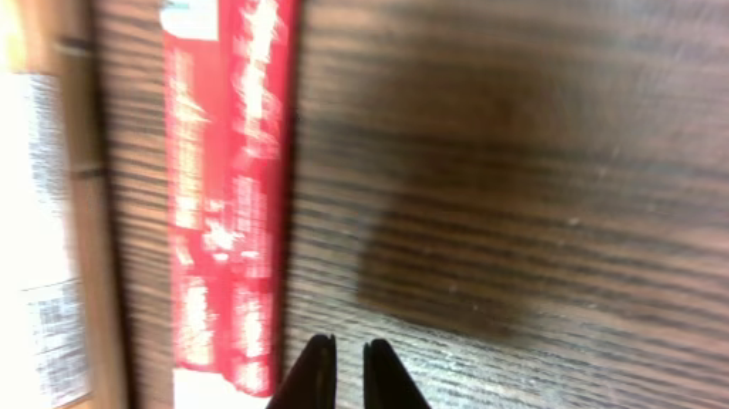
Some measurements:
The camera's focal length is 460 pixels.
> Distance of the spot at pixel (x=699, y=301) from the lens?
approx. 8.9 cm
> Distance of the spot at pixel (x=242, y=80) from the lens?
approx. 9.4 cm
> Distance of the spot at pixel (x=492, y=122) from the lens?
approx. 9.0 cm
> Distance of the spot at pixel (x=438, y=352) from the lens?
approx. 10.7 cm
> Distance of the spot at pixel (x=665, y=87) from the lens?
approx. 8.1 cm
> Distance of the spot at pixel (x=141, y=290) from the lens?
approx. 12.7 cm
